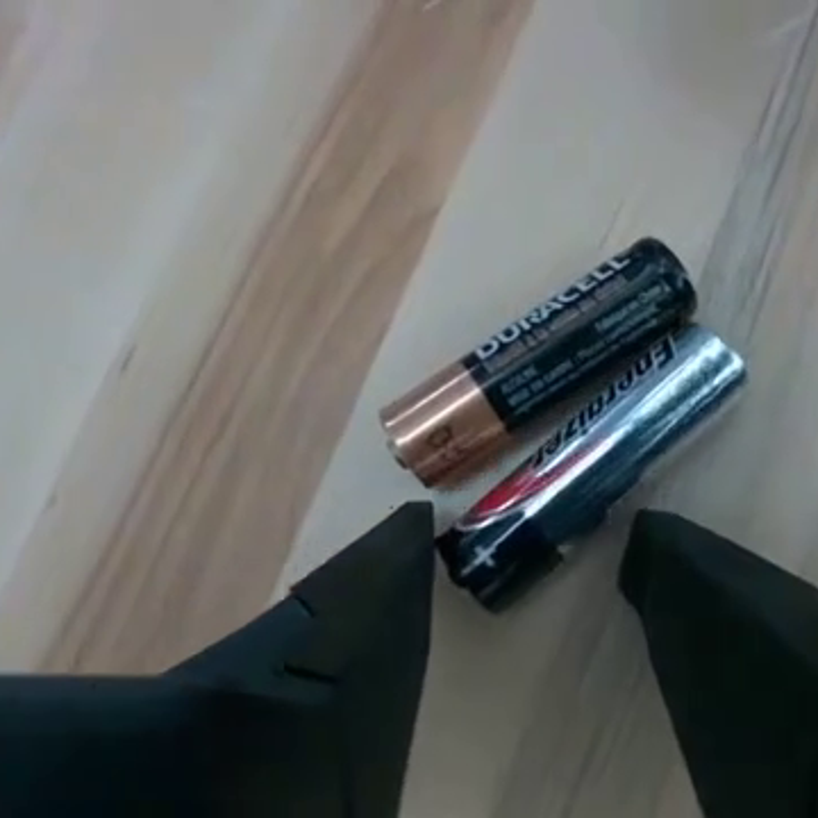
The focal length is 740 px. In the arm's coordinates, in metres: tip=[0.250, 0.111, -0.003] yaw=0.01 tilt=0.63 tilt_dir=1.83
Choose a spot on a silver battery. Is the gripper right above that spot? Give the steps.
Silver battery: at (489, 557)
Spot straight below the gripper: (540, 544)
Offset right in the image ~ -0.006 m
Offset up in the image ~ -0.002 m
Image right, in the arm's axes = (cos(yaw), sin(yaw)) = (cos(0.01), sin(0.01)) = (1.000, 0.010)
Image up, in the arm's axes = (-sin(yaw), cos(yaw)) = (-0.010, 1.000)
Move = offset right * image right + offset up * image up = -0.006 * (1.000, 0.010) + (-0.002) * (-0.010, 1.000) = (-0.006, -0.002) m
Goal = tip + move = (0.250, 0.111) + (-0.006, -0.002) = (0.244, 0.109) m
Distance to move = sqrt((-0.006)**2 + (-0.002)**2) = 0.006 m
Lined up (within 0.02 m)? 0.006 < 0.02, so yes
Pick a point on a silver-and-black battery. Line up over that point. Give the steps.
Silver-and-black battery: at (591, 457)
Spot straight below the gripper: (540, 544)
Offset right in the image ~ 0.008 m
Offset up in the image ~ 0.011 m
Image right, in the arm's axes = (cos(yaw), sin(yaw)) = (cos(0.01), sin(0.01)) = (1.000, 0.010)
Image up, in the arm's axes = (-sin(yaw), cos(yaw)) = (-0.010, 1.000)
Move = offset right * image right + offset up * image up = 0.008 * (1.000, 0.010) + 0.011 * (-0.010, 1.000) = (0.008, 0.011) m
Goal = tip + move = (0.250, 0.111) + (0.008, 0.011) = (0.258, 0.122) m
Distance to move = sqrt(0.008**2 + 0.011**2) = 0.014 m
Lined up to begin with (within 0.02 m)? 0.014 < 0.02, so yes
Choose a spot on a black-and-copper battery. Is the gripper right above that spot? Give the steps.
Black-and-copper battery: at (535, 366)
Spot straight below the gripper: (540, 544)
Offset right in the image ~ 0.000 m
Offset up in the image ~ 0.024 m
Image right, in the arm's axes = (cos(yaw), sin(yaw)) = (cos(0.01), sin(0.01)) = (1.000, 0.010)
Image up, in the arm's axes = (-sin(yaw), cos(yaw)) = (-0.010, 1.000)
Move = offset right * image right + offset up * image up = 0.000 * (1.000, 0.010) + 0.024 * (-0.010, 1.000) = (0.000, 0.024) m
Goal = tip + move = (0.250, 0.111) + (0.000, 0.024) = (0.250, 0.135) m
Distance to move = sqrt(0.000**2 + 0.024**2) = 0.024 m
Lined up (within 0.02 m)? 0.024 >= 0.02, so no
